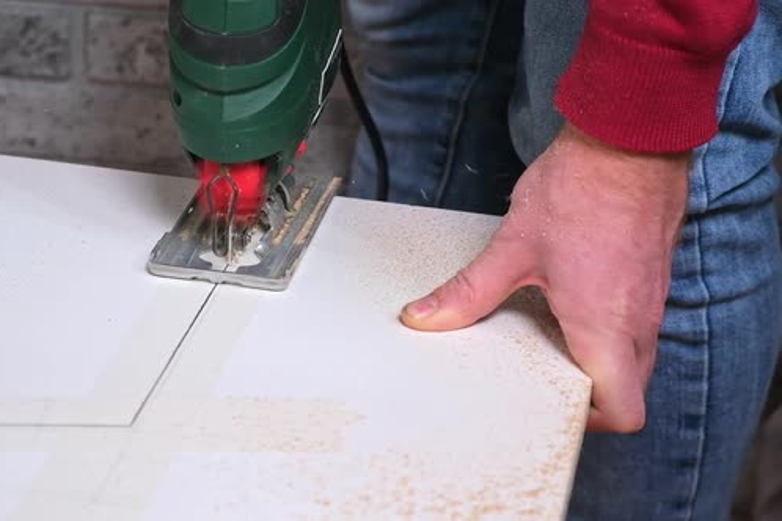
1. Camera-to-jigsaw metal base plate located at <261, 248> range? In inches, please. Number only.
47.5
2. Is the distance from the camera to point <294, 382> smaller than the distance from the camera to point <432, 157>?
yes
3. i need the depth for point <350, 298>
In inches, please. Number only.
45.9
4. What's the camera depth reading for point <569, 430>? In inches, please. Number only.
41.6
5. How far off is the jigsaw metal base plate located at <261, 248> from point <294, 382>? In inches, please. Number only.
5.8
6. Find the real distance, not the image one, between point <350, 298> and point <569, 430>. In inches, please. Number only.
6.7
